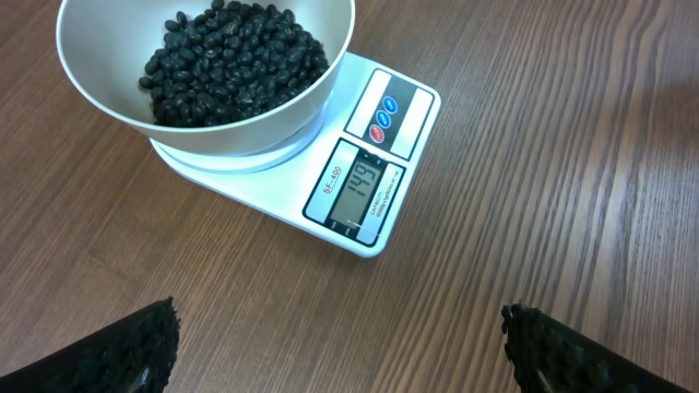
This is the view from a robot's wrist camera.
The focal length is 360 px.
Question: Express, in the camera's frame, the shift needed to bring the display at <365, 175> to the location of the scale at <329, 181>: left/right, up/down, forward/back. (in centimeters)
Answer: 2.6 left, 0.5 down and 0.6 back

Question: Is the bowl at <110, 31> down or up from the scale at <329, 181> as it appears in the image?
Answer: up

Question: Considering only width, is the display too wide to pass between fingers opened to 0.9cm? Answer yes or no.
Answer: yes

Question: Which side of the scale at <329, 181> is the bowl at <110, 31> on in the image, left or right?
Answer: left

